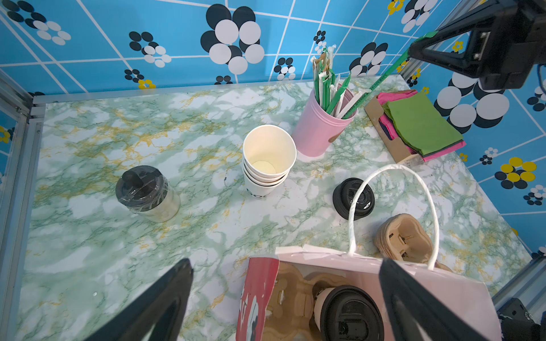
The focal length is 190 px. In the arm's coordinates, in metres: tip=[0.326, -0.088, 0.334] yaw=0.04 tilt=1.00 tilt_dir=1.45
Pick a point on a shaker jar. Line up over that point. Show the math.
Shaker jar: at (145, 192)
Where the gripper would land: (241, 273)
Error right in the picture ~ -0.159 m
Error up in the picture ~ 0.098 m
Picture right, in the arm's axes = (cos(yaw), sin(yaw)) = (cos(0.04), sin(0.04)) = (0.999, 0.040)
Picture up, in the arm's axes = (-sin(yaw), cos(yaw)) = (-0.040, 0.999)
Move = error right * picture right + error up * picture up = -0.159 * (0.999, 0.040) + 0.098 * (-0.040, 0.999) = (-0.163, 0.092) m
Goal = tip + move = (0.326, -0.088) + (-0.163, 0.092) = (0.163, 0.004) m
Distance to move = sqrt((-0.163)**2 + 0.092**2) = 0.187 m
Lined up already (within 0.02 m)? 0.187 >= 0.02, so no
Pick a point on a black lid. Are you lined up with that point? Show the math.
Black lid: at (351, 320)
Where the gripper would land: (241, 273)
Error right in the picture ~ 0.141 m
Error up in the picture ~ -0.054 m
Picture right, in the arm's axes = (cos(yaw), sin(yaw)) = (cos(0.04), sin(0.04)) = (0.999, 0.040)
Picture up, in the arm's axes = (-sin(yaw), cos(yaw)) = (-0.040, 0.999)
Move = error right * picture right + error up * picture up = 0.141 * (0.999, 0.040) + (-0.054) * (-0.040, 0.999) = (0.143, -0.048) m
Goal = tip + move = (0.326, -0.088) + (0.143, -0.048) = (0.469, -0.136) m
Distance to move = sqrt(0.143**2 + (-0.048)**2) = 0.151 m
Lined up (within 0.02 m)? 0.151 >= 0.02, so no
